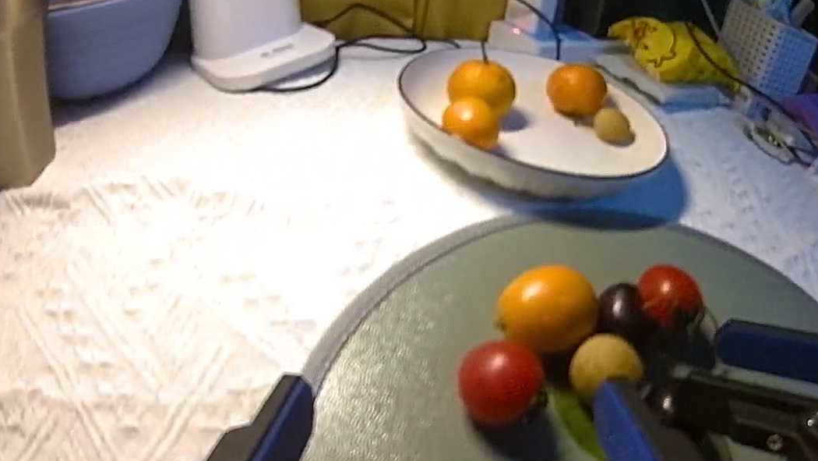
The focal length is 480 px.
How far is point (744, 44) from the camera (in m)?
0.441
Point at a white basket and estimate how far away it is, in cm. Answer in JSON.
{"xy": [772, 52], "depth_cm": 40.8}
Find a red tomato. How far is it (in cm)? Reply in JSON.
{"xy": [499, 377], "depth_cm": 13.9}
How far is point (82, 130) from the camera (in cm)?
23.5
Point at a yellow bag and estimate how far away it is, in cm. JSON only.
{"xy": [664, 49], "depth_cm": 38.3}
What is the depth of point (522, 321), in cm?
15.8
